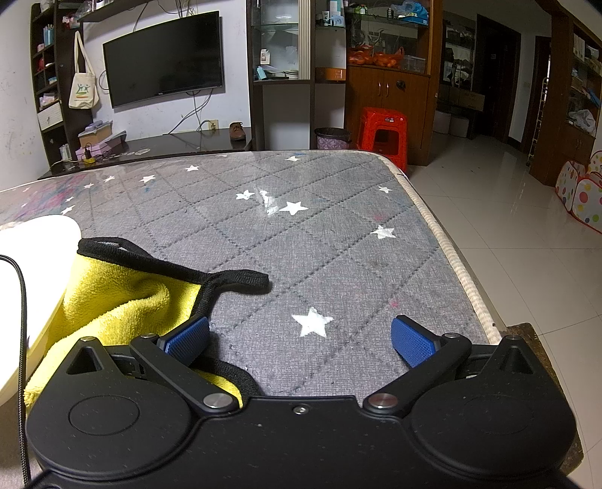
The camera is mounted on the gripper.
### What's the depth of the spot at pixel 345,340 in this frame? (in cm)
14.5 cm

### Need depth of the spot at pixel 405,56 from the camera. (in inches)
67.0 in

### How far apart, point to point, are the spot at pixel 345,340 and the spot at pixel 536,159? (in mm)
3506 mm

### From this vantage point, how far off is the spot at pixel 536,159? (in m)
2.223 m

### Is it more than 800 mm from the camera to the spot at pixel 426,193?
yes

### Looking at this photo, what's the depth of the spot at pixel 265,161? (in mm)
355 mm

